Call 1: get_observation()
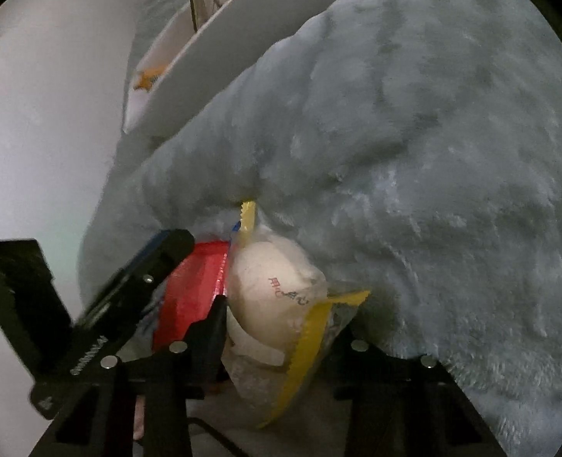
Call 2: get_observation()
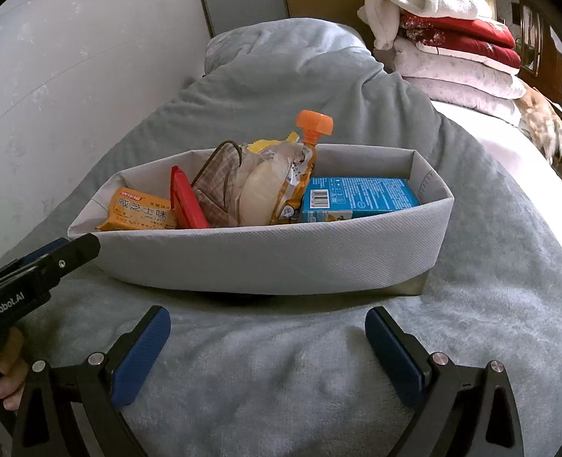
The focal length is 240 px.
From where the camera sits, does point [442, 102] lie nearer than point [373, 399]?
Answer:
no
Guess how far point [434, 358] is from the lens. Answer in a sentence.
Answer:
Seen from the camera, point [434, 358] lies at a depth of 64 mm.
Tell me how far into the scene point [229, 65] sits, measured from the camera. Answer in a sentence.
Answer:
Judging by eye, point [229, 65] is 395 mm from the camera.
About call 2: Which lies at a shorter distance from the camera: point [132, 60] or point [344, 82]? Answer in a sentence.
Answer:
Checking point [132, 60] against point [344, 82], the one with less depth is point [344, 82].
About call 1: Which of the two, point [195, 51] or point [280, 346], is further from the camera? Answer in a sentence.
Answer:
Of point [195, 51] and point [280, 346], the one with the larger depth is point [195, 51].
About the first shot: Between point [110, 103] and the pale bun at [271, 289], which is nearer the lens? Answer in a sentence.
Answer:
Of the pale bun at [271, 289] and point [110, 103], the shallower in depth is the pale bun at [271, 289].
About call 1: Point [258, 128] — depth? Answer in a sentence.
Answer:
Point [258, 128] lies at roughly 99 mm from the camera.
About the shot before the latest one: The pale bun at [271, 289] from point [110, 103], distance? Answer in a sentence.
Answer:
In the real scene, the pale bun at [271, 289] and point [110, 103] are separated by 727 mm, point to point.
